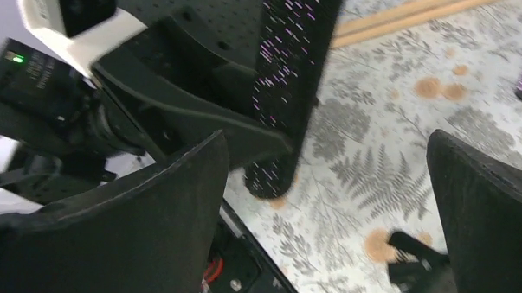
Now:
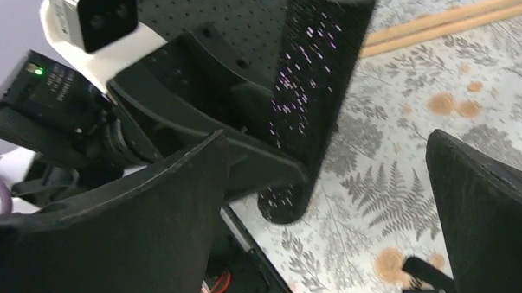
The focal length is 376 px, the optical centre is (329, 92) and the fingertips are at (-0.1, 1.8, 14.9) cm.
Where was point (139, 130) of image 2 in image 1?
[125, 111]
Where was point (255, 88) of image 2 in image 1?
[237, 68]
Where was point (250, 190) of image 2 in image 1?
[236, 165]
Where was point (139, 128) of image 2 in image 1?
[125, 109]
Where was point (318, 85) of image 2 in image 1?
[299, 56]
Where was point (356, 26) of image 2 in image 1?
out of view
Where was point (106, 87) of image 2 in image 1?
[89, 71]
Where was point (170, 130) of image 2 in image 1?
[155, 109]
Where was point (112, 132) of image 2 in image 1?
[95, 119]
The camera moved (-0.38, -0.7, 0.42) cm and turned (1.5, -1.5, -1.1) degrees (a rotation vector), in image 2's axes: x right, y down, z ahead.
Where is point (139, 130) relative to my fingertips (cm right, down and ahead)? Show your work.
Same point in image 1: (125, 111)
Lens distortion: small
Without the rotation = (125, 111) rotated by (-1.5, 1.5, 1.1) degrees = (137, 117)
Disparity in y = 117 − 130 = -13 px
Pixels from centre = 117 − 92 = 25 px
Depth = (focal length × move down − pixels from centre × move ahead) / disparity = (376 × (-0.7) − 25 × 0.42) / (-13) = (-263.2 − 10.5) / (-13) = -273.7 / (-13) = 21.1 cm
Right of the camera = (x − centre x) × depth / focal length = (139 − 329) × 21.1 / 376 = -10.7 cm
Down from the camera = (y − centre y) × depth / focal length = (130 − 92) × 21.1 / 376 = 2.1 cm
Offset = (right, down, depth) − fingertips = (-10.7, 2.1, 21.1) − (-0.1, 1.8, 14.9) = (-10.6, 0.3, 6.2) cm
Between the fingers? no
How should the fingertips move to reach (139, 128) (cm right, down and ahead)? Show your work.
Same point in image 1: (125, 109)
Lens distortion: small
Without the rotation = (125, 109) rotated by (-1.5, 1.5, 1.1) degrees = (137, 115)
Disparity in y = 115 − 128 = -13 px
Pixels from centre = 115 − 92 = 23 px
Depth = (focal length × move down − pixels from centre × move ahead) / disparity = (376 × (-0.7) − 23 × 0.42) / (-13) = (-263.2 − 9.66) / (-13) = -272.86 / (-13) = 21.0 cm
Right of the camera = (x − centre x) × depth / focal length = (139 − 329) × 21.0 / 376 = -10.6 cm
Down from the camera = (y − centre y) × depth / focal length = (128 − 92) × 21.0 / 376 = 2.0 cm
Offset = (right, down, depth) − fingertips = (-10.6, 2.0, 21.0) − (-0.1, 1.8, 14.9) = (-10.5, 0.2, 6.1) cm
Between the fingers? no
